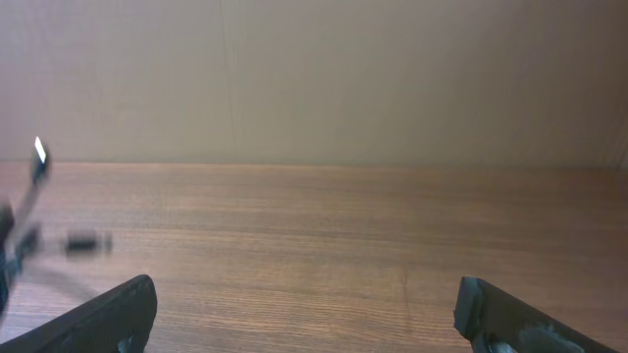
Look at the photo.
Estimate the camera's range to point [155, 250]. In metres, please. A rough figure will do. 0.41 m
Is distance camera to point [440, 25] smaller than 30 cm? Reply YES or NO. NO
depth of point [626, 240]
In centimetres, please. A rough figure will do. 41 cm
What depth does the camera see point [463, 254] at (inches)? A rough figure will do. 15 in
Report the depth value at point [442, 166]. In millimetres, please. 630 mm
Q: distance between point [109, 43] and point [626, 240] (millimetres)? 874 mm
